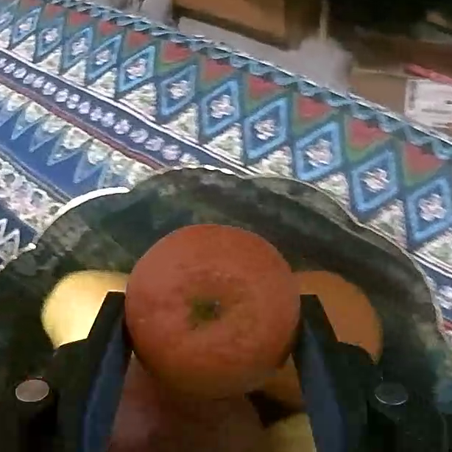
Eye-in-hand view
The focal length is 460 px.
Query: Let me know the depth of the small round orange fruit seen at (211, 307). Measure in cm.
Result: 9.5 cm.
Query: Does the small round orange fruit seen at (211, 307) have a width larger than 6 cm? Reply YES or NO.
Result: NO.
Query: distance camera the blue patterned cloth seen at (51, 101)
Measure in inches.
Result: 13.2 in.
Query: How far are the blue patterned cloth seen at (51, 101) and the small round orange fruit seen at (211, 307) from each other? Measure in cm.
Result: 28.6 cm.
